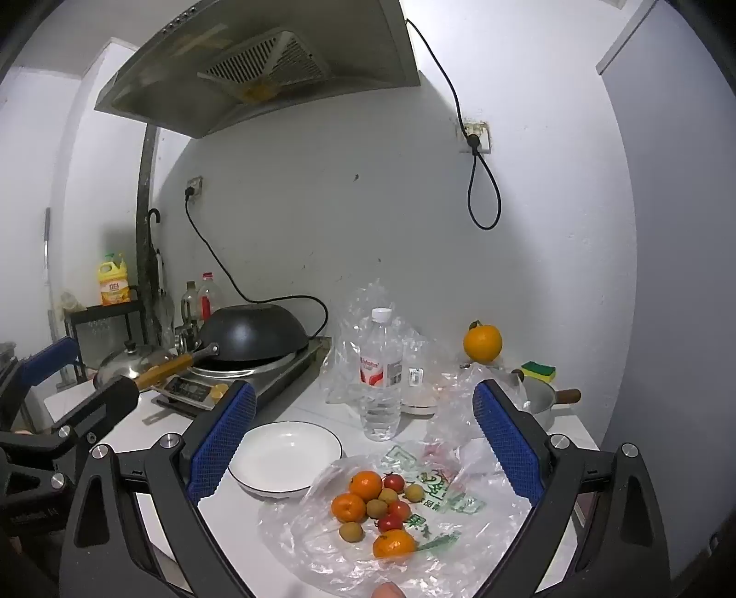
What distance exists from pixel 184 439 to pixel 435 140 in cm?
80.6

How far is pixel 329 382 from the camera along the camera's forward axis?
568 mm

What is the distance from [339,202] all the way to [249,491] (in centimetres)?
71.8

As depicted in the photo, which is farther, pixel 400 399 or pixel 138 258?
pixel 138 258

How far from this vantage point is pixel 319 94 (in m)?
0.708

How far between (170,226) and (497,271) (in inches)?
48.17

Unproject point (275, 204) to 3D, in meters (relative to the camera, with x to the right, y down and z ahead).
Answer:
(-0.276, -0.302, 0.819)

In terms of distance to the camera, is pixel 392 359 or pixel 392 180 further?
pixel 392 180

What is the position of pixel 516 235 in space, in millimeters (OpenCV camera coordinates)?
(397, -170, 646)

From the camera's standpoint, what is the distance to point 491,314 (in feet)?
2.278

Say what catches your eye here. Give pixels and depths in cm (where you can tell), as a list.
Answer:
- large orange [482, 343]: 59.9 cm
- sponge [538, 368]: 62.0 cm
- empty white plate [285, 456]: 38.9 cm
- water bottle [381, 373]
- flattened clear plastic bag [442, 511]
- small pot [538, 396]: 43.9 cm

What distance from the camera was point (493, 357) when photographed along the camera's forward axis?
604mm

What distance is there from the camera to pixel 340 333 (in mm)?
579

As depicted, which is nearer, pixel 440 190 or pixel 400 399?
pixel 400 399

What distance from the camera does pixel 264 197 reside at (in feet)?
2.712

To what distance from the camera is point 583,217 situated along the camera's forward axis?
0.578 m

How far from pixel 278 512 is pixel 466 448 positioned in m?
0.254

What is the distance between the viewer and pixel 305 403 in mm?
578
